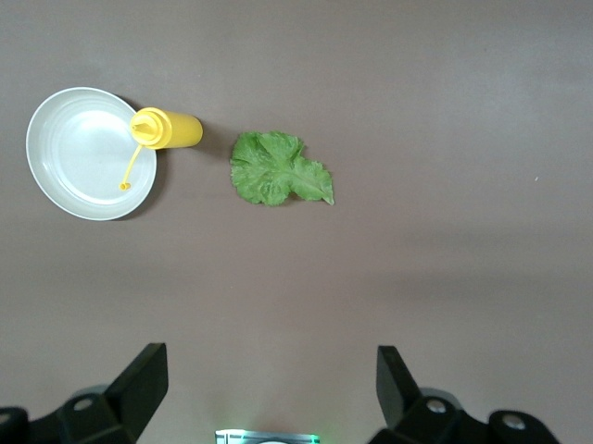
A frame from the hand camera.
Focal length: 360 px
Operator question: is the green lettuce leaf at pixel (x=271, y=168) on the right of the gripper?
no
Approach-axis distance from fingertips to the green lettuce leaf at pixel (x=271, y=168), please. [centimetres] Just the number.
39.6
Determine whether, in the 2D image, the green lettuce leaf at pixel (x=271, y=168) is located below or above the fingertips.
above
